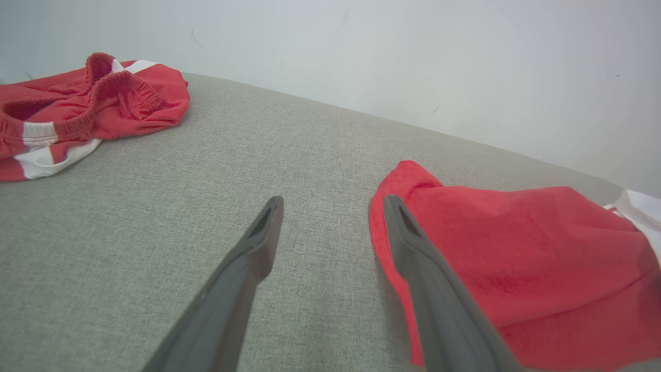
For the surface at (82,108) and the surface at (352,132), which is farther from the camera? The surface at (352,132) lies farther out.
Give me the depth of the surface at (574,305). I'd say 0.167 m.
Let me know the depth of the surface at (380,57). Maybe 0.555 m.
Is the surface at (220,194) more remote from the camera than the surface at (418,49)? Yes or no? No
